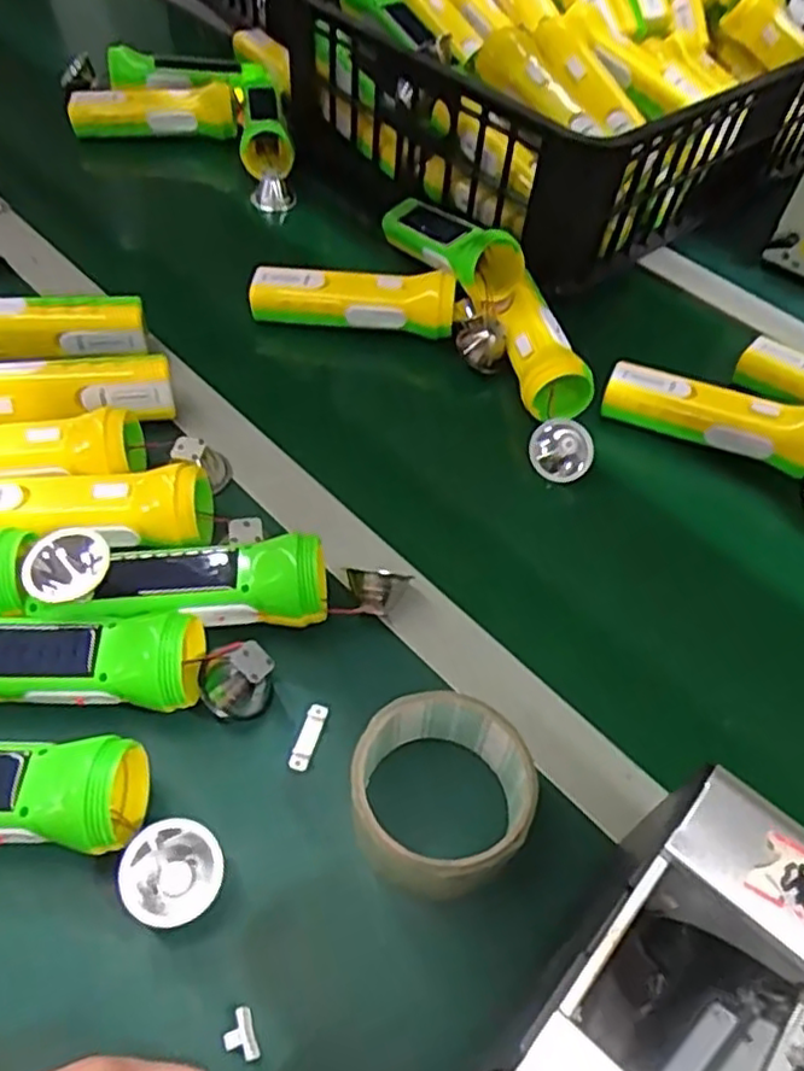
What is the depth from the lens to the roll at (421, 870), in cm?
37.5
